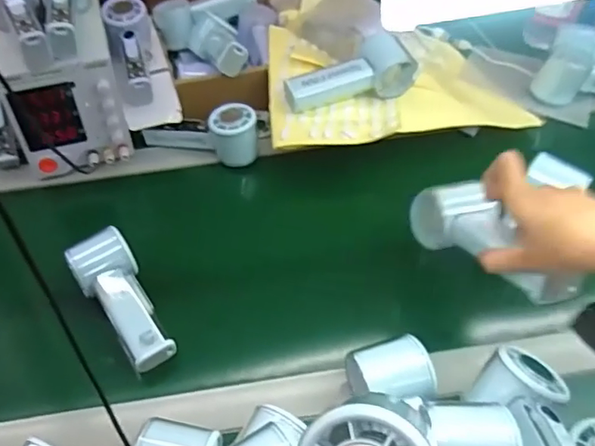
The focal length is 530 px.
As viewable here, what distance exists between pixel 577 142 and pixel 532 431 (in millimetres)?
581

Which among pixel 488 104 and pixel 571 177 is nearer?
pixel 571 177

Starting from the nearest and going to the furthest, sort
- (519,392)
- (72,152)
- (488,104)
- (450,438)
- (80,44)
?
(450,438), (519,392), (80,44), (72,152), (488,104)

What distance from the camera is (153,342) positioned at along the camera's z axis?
0.469 m

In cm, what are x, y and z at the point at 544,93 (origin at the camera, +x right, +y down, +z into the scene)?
(32.6, -17.4, 75.2)

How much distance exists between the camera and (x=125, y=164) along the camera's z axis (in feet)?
2.159

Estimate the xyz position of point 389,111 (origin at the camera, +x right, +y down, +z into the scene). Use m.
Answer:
(0.108, -0.134, 0.652)

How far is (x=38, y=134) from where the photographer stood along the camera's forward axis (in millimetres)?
585

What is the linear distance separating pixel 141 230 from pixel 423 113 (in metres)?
0.398

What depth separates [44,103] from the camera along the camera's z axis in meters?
0.556

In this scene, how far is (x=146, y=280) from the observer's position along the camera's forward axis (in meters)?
0.731

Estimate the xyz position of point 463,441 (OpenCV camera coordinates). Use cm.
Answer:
(10.8, 14.5, 36.3)

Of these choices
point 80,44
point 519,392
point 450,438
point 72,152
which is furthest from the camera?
point 72,152

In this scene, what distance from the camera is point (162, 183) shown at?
0.700m

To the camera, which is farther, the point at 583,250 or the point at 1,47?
the point at 1,47

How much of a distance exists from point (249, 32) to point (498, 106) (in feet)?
1.179

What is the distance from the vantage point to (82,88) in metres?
0.566

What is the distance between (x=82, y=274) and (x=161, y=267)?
234 millimetres

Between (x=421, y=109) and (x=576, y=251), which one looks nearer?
(x=576, y=251)

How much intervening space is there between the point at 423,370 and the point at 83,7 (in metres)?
0.553

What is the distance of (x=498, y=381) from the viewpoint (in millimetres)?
432

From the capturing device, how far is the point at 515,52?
2.924ft

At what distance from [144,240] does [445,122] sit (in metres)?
0.424
